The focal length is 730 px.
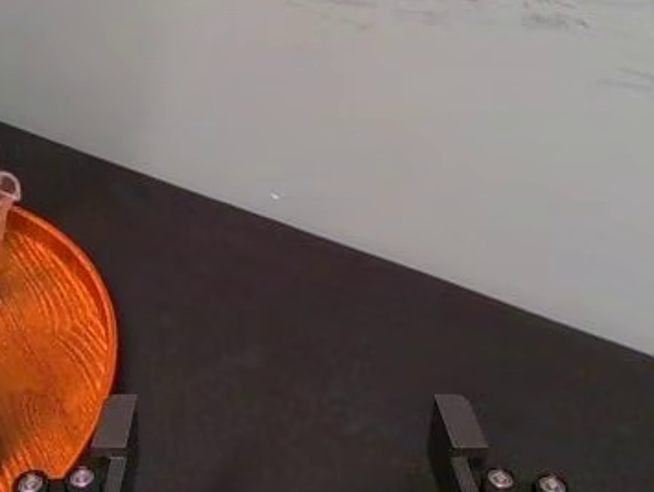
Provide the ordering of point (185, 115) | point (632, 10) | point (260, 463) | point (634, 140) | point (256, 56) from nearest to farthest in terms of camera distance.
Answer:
1. point (260, 463)
2. point (632, 10)
3. point (634, 140)
4. point (256, 56)
5. point (185, 115)

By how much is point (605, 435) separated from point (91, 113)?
16.20 inches

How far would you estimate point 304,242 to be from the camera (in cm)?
47.8

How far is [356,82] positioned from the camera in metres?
0.441

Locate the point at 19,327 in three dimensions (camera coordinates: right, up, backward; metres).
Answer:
(-0.156, -0.041, -0.357)

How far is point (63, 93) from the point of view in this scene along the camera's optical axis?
54.9cm

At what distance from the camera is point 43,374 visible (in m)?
0.330

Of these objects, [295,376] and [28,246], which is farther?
[28,246]

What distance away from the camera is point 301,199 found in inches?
19.41

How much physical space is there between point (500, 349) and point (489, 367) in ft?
0.061

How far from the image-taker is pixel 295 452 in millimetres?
321

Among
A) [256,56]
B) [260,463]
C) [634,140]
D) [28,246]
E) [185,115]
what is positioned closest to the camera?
[260,463]

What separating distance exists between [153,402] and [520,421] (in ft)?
0.571

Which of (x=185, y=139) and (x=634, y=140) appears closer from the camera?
(x=634, y=140)

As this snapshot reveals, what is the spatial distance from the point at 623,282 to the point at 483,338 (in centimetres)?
8.4

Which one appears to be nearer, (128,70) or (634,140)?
(634,140)

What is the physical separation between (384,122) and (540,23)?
0.106 metres

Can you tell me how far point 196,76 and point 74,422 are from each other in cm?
26.5

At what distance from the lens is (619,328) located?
1.418 feet

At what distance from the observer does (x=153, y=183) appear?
1.721 ft

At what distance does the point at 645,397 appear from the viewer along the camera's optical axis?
391mm

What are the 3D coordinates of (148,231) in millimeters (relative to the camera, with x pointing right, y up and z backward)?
(-117, 10, -465)

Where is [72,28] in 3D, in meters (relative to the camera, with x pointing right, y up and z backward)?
(-0.190, 0.163, -0.520)
